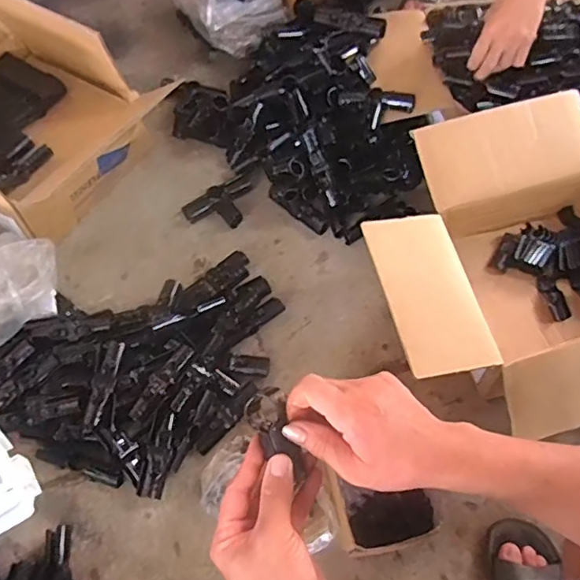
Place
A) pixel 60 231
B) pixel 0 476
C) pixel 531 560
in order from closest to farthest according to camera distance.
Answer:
pixel 0 476
pixel 531 560
pixel 60 231

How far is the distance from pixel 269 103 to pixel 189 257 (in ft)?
1.03

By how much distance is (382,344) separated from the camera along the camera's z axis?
0.90 m

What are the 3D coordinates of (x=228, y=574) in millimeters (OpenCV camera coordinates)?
(-47, 218, 402)

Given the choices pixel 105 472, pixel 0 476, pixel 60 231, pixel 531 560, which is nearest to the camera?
pixel 0 476

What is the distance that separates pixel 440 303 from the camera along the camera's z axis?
770mm

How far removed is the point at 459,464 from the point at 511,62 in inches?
29.21

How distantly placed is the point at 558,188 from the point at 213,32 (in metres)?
0.75

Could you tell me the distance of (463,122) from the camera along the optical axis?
34.57 inches

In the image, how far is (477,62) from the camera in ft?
3.06

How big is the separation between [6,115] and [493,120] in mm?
825

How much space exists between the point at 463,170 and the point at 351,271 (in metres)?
0.24

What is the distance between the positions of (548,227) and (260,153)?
0.53 meters

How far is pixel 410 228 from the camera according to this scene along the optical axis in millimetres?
823

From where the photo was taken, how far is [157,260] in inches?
39.37

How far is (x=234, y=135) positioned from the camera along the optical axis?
1.09 meters

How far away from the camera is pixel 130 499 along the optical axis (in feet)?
2.62

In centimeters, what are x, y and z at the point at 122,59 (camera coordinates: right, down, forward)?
(-37.1, -50.6, 131.5)

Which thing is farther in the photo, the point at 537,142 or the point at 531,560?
the point at 537,142

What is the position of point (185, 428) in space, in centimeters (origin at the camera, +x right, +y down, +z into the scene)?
(-15.3, 20.7, 80.3)

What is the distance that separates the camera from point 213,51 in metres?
1.27

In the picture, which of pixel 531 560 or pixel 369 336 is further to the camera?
pixel 369 336

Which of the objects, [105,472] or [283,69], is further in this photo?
[283,69]
